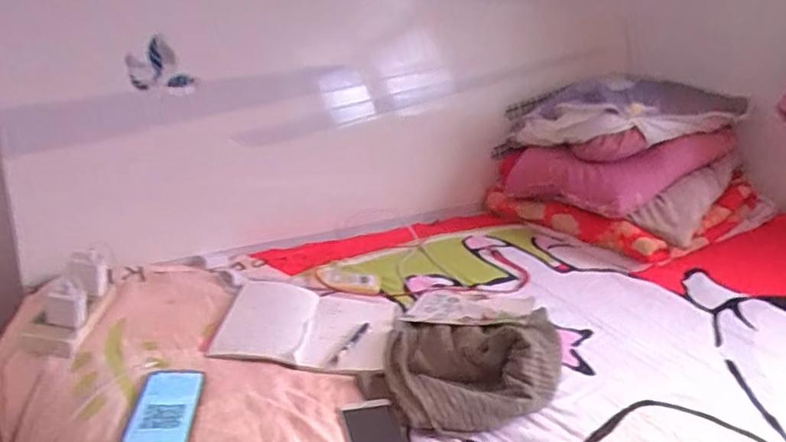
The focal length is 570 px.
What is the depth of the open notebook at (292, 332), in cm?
95.8
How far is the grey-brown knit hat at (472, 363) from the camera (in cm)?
84.9
